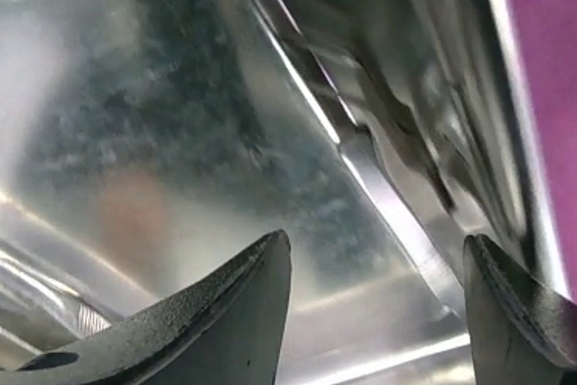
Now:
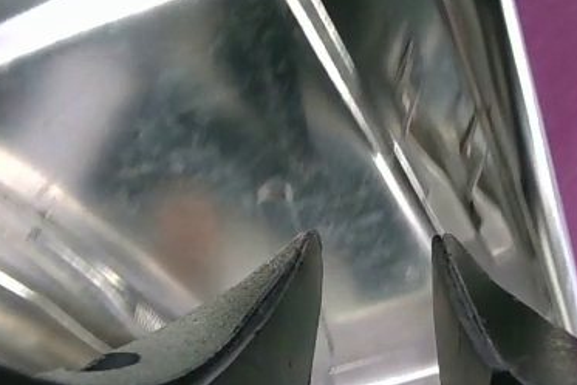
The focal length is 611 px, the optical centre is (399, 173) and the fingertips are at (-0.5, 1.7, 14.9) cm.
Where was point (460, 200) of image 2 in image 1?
[431, 183]
